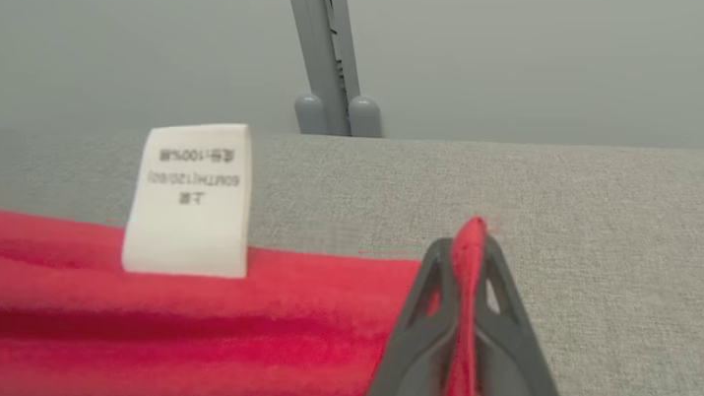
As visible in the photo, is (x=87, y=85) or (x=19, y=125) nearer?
(x=87, y=85)

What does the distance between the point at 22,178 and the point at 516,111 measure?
0.47m

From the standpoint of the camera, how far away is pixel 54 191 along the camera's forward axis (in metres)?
0.30

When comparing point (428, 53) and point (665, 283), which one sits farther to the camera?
point (428, 53)

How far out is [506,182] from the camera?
0.868ft

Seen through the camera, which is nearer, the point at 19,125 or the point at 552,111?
the point at 552,111

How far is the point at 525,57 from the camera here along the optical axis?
20.69 inches

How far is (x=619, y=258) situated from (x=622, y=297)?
25 mm

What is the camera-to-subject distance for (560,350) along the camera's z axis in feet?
0.56

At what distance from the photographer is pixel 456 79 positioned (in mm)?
566

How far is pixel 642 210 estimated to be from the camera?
0.750 feet

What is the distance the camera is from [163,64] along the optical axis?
0.67m

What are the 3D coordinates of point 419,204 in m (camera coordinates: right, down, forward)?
(0.036, 0.003, 0.253)

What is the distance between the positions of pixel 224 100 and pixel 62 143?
338 millimetres

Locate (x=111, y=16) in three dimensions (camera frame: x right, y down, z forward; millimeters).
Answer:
(-283, -218, 652)

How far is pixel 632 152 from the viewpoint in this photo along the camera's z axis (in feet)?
0.94

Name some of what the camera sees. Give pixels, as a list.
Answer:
- white care label (189, 200)

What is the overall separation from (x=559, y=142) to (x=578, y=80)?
8.3 centimetres
